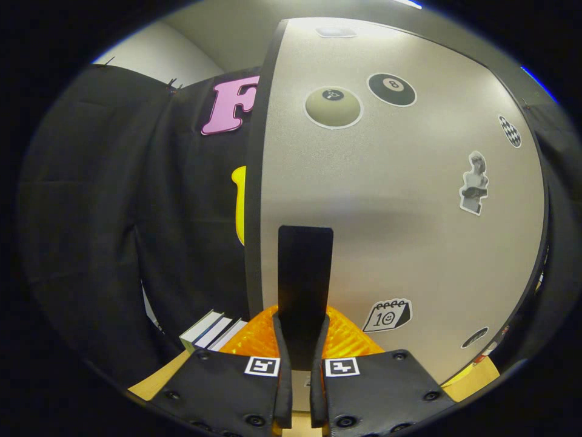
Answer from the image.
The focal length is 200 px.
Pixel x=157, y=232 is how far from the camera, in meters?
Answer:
roughly 0.691 meters
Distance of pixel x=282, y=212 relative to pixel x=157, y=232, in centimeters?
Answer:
roughly 78.1 centimeters
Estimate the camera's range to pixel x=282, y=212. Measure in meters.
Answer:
roughly 0.143 meters
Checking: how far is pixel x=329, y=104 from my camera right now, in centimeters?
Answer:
roughly 13.1 centimeters
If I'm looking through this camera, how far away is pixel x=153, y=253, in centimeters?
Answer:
roughly 69.8 centimeters
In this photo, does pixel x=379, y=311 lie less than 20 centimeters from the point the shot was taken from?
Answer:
yep
